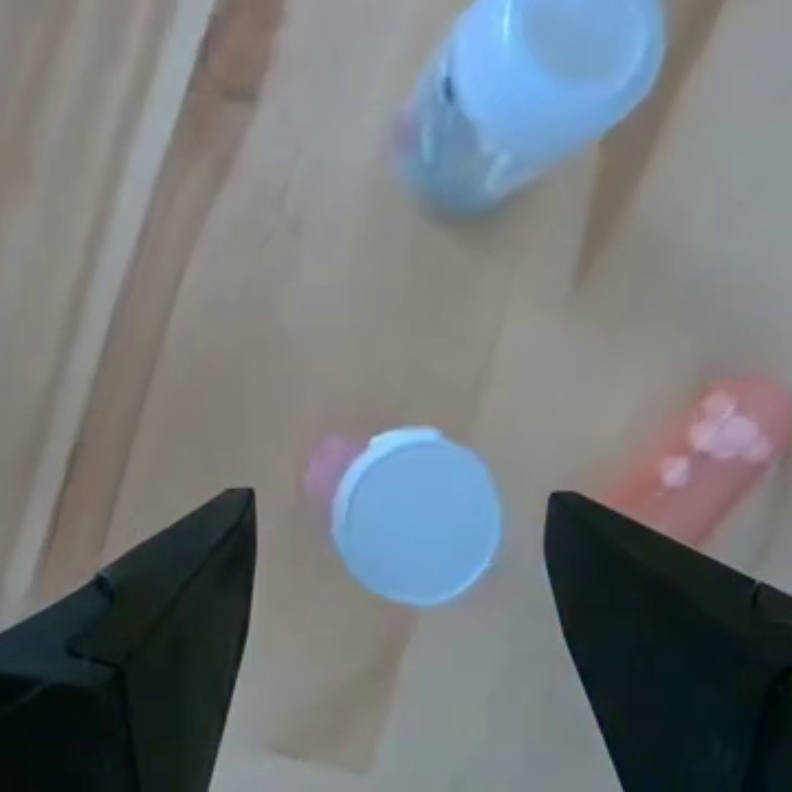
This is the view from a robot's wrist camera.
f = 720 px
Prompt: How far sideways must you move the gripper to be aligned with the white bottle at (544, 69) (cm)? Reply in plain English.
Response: With respect to the gripper tips, the lateral displacement of the white bottle at (544, 69) is 2.1 cm to the right.

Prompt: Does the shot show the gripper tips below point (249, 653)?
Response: No.

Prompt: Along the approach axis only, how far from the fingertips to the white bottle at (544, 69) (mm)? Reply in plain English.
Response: The gripper's remaining advance to be level with the white bottle at (544, 69) is 28 mm.

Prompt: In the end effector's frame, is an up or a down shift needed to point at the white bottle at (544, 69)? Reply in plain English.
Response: For pointing at the white bottle at (544, 69), the required vertical shift in the tool frame is up.

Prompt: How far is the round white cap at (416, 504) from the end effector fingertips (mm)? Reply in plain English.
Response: The separation between the fingertips and the round white cap at (416, 504) measures 8 mm.

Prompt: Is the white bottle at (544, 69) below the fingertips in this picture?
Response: No.

